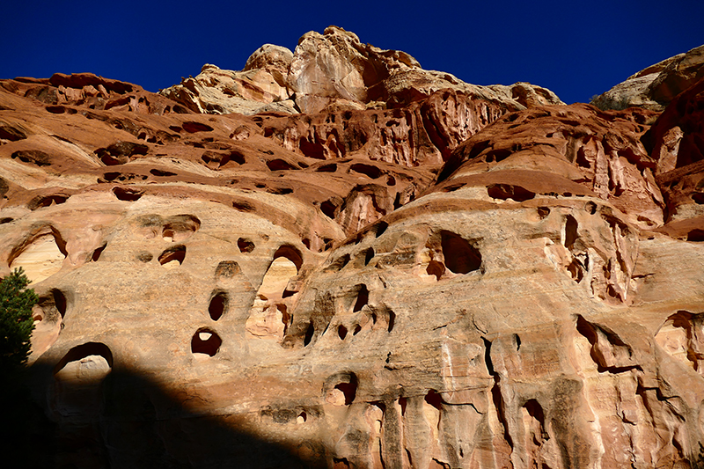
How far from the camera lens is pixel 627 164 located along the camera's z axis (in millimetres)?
20203

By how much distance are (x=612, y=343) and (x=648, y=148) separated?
20.4 metres

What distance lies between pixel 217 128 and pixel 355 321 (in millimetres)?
25754

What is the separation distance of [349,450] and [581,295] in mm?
6483

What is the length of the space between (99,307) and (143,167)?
8.48m

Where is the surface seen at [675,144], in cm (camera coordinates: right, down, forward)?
(1718, -477, 2277)

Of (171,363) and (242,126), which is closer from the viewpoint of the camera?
(171,363)

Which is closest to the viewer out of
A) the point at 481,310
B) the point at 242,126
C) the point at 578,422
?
the point at 578,422

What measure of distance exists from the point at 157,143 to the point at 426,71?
3547cm

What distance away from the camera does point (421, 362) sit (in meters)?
9.49

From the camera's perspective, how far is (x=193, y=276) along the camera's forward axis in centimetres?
1193

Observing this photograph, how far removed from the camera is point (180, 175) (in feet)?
56.5

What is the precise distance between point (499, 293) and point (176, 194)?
430 inches

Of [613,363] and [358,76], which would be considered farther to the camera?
[358,76]

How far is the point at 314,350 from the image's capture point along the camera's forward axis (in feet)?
35.8

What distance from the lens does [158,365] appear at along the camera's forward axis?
9.88 metres

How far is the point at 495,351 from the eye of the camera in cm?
950

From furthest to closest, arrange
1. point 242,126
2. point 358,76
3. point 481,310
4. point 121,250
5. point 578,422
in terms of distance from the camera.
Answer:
1. point 358,76
2. point 242,126
3. point 121,250
4. point 481,310
5. point 578,422

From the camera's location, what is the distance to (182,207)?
14.1 m

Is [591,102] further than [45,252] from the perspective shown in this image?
Yes

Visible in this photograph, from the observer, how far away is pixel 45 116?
22062 millimetres

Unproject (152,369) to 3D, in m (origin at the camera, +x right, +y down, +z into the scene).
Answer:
(-4.55, 3.07, 9.78)

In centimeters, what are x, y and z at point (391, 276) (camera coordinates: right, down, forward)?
(108, 116, 1182)
